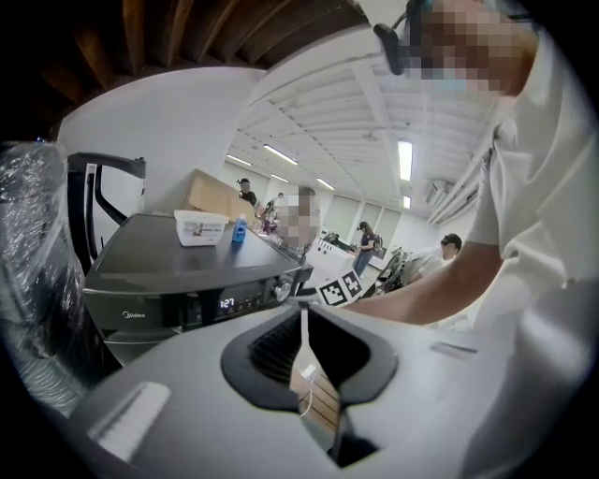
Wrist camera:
distance camera the spot at pixel (365,182)
1) 158.9 inches 2) 77.5 inches 3) 325.8 inches
1) 158.9 inches

distance camera the spot at pixel (234,124)
1) 33.1 inches 2) 50.7 inches
2) 50.7 inches

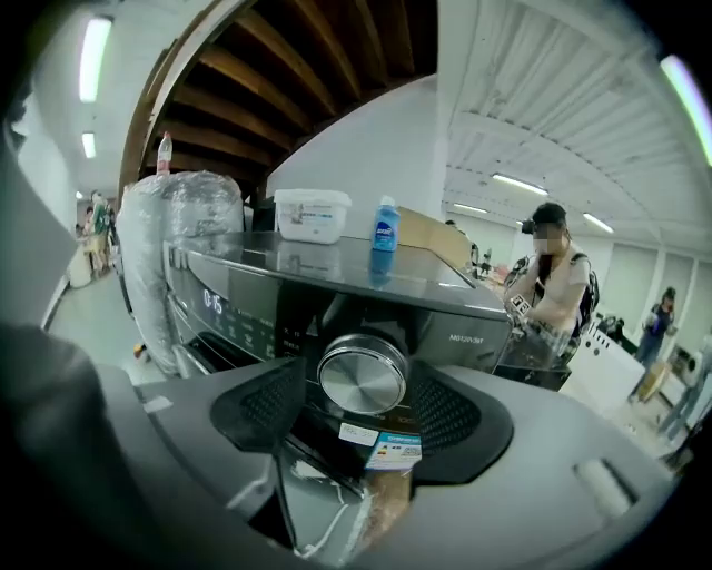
distance camera the white tub seen at (312,215)
1) 27.6 inches 2) 12.6 inches 3) 5.8 inches
2) 12.6 inches

distance camera the spot at pixel (246,327)
1) 5.7 inches 2) 1.3 inches 3) 2.7 inches
1) 5.7 inches

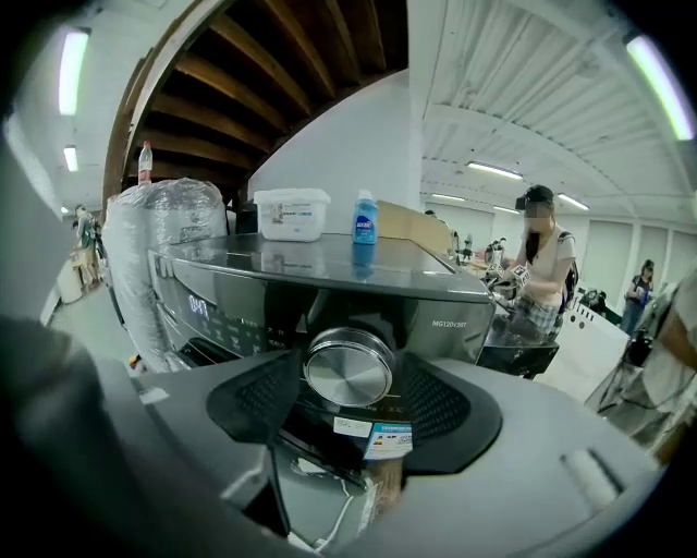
distance camera the dial seen at (350,368)
1) 1.8 inches 2) 0.8 inches 3) 3.9 inches
3) 3.9 inches

distance camera the spot at pixel (247,280)
1) 1.3 inches 2) 2.0 inches 3) 3.1 inches 4) 4.8 inches
4) 4.8 inches

